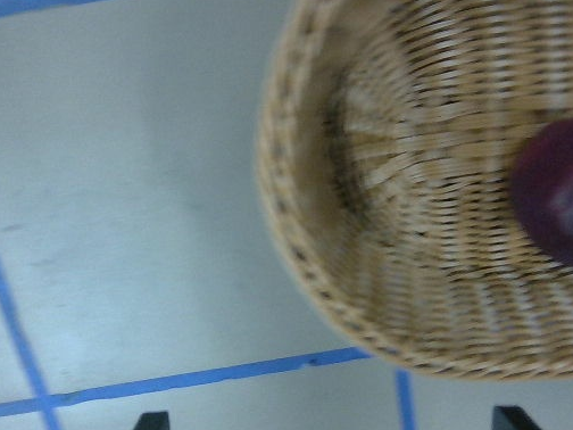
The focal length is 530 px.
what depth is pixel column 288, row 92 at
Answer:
~22.9 centimetres
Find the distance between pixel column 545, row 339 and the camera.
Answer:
~28.4 centimetres
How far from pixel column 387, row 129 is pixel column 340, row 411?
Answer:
~19.0 centimetres
